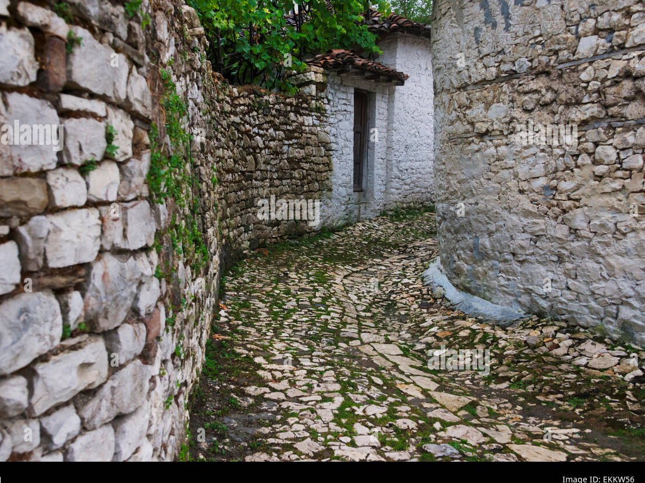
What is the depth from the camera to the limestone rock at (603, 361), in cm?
358.6
